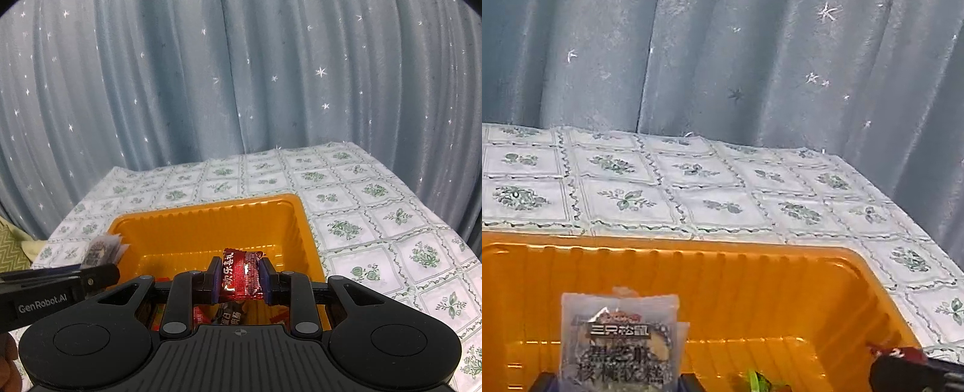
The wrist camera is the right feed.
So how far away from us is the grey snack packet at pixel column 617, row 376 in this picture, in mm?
141mm
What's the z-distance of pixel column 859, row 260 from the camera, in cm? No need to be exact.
35cm
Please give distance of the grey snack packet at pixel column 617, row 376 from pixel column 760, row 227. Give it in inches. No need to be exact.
14in
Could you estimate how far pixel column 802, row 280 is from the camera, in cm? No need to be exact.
34cm
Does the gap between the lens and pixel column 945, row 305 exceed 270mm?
yes
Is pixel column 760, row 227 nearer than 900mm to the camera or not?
yes
